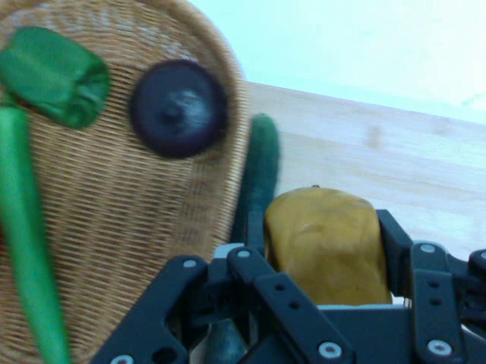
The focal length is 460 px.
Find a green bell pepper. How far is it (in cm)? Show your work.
Position in the image: (53, 76)
Edges: (34, 106), (76, 43)
Size in the image = √((76 - 34)² + (106 - 43)²) = 76 px
Physical size ≈ 6.1 cm
Depth = focal length × physical size / size in the image = 460 × 6.1 / 76 = 36.9 cm
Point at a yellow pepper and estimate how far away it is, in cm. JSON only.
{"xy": [328, 243], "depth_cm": 16.3}
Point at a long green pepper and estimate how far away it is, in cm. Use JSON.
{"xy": [26, 250], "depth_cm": 37.0}
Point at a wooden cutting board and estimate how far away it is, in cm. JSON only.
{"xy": [380, 159], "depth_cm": 43.2}
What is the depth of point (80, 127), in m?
0.41
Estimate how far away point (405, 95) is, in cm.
46.1
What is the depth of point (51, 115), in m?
0.38
